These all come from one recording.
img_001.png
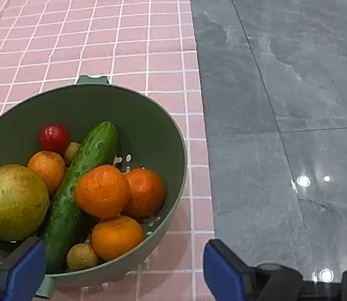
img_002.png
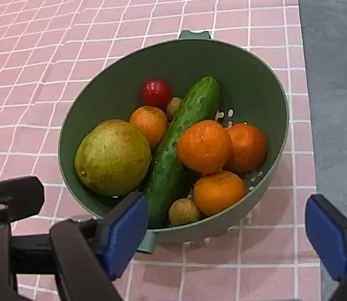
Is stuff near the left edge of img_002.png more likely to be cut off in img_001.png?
yes
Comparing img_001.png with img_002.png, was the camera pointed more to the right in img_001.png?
yes
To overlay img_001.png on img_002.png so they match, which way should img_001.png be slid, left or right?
right
